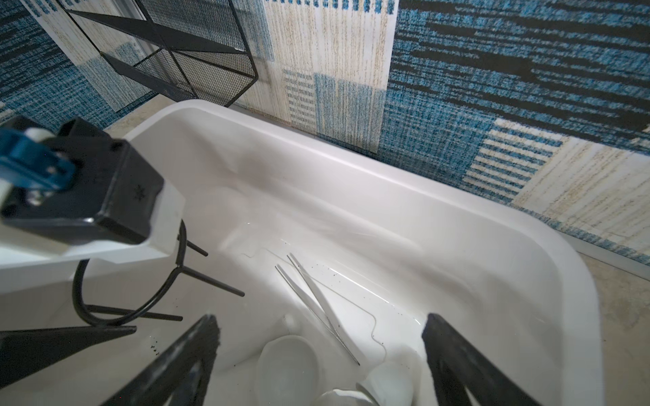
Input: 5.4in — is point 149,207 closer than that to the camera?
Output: Yep.
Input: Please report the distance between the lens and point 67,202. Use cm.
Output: 8.4cm.
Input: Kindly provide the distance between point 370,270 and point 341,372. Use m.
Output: 0.098m.
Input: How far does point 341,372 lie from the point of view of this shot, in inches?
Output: 9.0in.
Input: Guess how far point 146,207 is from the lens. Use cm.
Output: 9.5cm.
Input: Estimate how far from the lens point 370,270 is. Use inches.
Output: 10.0in.
